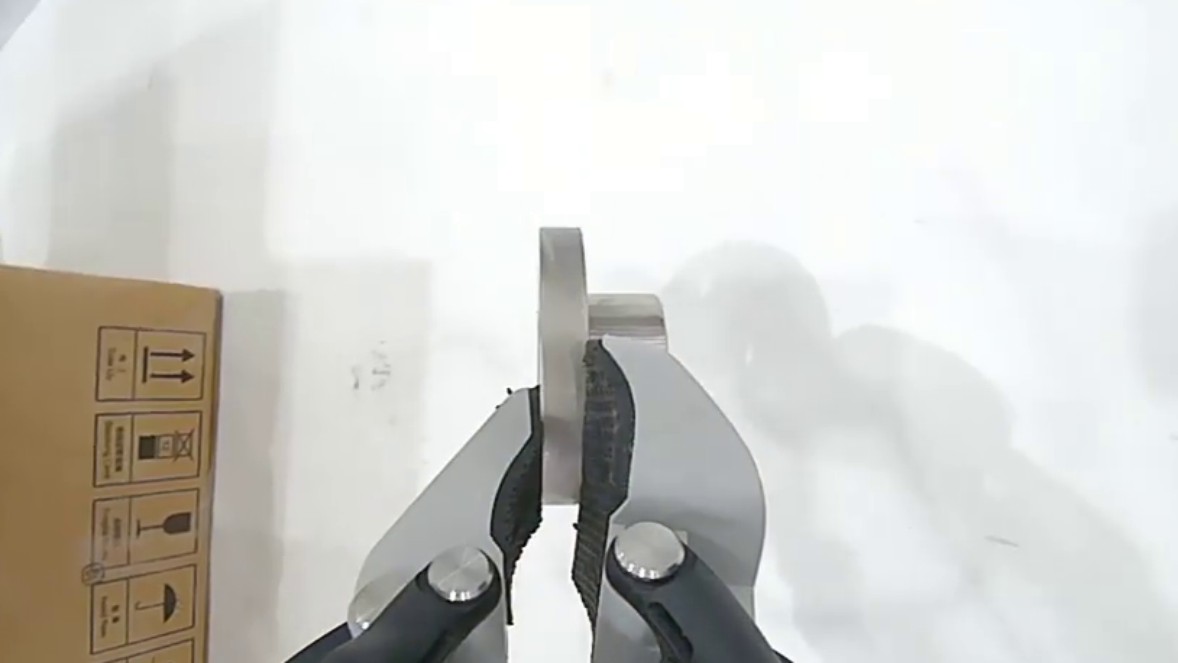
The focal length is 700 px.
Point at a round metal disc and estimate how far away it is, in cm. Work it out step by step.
Location: (559, 248)
Opposite edges: (563, 227), (563, 503)
Size in pixels = 503 - 227 = 276 px
True size ≈ 4.8 cm
Distance from the camera = focal length * true size / size in pixels = 700 * 4.8 / 276 = 12.2 cm
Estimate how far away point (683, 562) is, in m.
0.086
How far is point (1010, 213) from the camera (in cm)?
13.9
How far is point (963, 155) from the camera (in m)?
0.145
